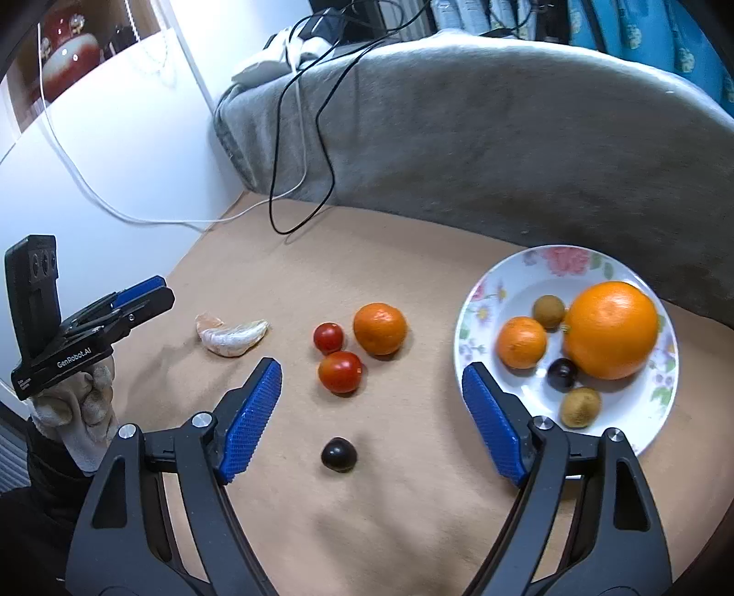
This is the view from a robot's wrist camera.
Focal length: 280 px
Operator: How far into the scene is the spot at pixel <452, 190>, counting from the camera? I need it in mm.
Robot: about 254 mm
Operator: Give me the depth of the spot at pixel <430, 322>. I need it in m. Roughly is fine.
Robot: about 0.23 m
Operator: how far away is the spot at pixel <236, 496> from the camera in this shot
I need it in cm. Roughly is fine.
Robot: about 16 cm
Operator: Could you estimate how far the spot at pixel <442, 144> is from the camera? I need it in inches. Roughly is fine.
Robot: about 9 in
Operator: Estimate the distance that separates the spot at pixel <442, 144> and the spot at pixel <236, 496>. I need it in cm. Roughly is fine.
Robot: about 34 cm
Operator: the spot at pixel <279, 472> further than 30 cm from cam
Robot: no
